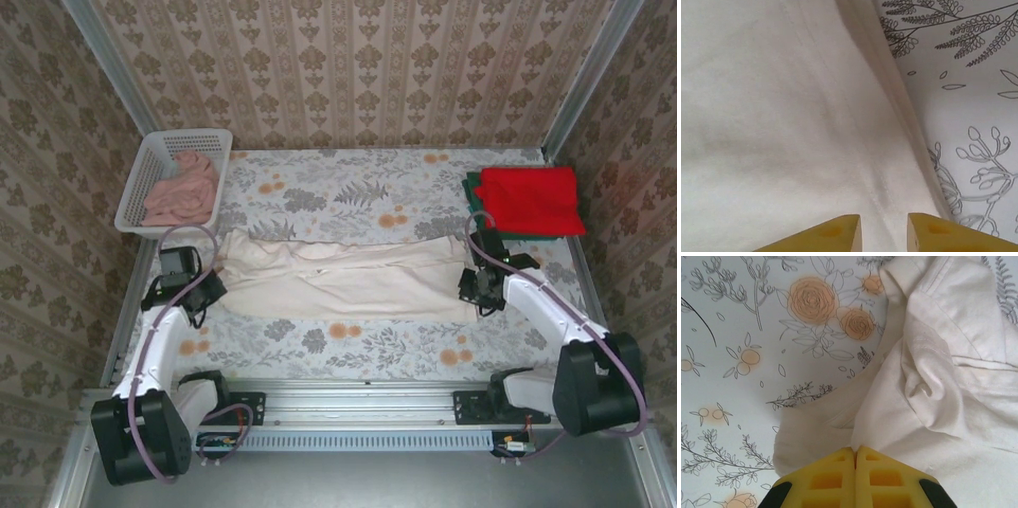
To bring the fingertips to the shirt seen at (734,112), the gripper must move six centimetres left, one centimetre up and five centimetres forward.
